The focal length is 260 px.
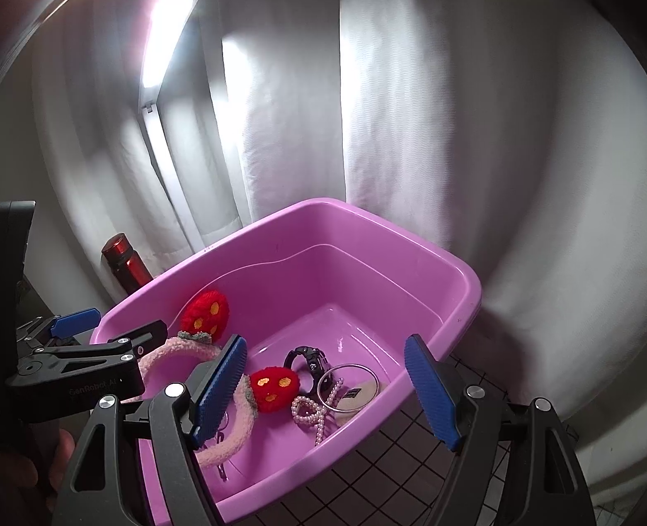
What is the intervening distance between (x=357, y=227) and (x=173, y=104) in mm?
423

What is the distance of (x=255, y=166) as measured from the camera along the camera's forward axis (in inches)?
11.88

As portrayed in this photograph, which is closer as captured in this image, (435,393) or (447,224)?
(435,393)

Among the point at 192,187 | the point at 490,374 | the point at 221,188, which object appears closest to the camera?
the point at 490,374

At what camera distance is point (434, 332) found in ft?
0.827

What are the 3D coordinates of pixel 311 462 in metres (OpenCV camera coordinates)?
(-0.007, 0.107, 0.106)

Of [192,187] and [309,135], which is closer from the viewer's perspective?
[309,135]

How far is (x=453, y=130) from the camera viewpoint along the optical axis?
16.3 cm

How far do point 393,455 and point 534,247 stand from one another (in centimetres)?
28.7

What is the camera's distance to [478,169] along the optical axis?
187 mm

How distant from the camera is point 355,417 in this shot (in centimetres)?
12.5

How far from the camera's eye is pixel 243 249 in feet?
0.993

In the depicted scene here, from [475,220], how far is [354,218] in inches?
5.54

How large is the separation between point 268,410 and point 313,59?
0.428 meters

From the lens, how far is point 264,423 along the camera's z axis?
283 mm

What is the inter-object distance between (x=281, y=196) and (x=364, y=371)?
26.9cm

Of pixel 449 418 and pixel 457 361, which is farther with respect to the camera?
pixel 457 361

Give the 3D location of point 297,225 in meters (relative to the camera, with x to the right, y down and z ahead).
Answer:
(-0.034, -0.050, 0.334)

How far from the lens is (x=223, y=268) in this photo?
0.295m

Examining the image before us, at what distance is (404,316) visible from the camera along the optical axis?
0.295 meters

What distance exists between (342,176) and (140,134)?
0.400 metres

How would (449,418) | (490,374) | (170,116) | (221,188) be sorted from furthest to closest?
(221,188)
(170,116)
(490,374)
(449,418)

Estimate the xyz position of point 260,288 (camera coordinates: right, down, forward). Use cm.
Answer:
(-8.7, 3.5, 34.1)
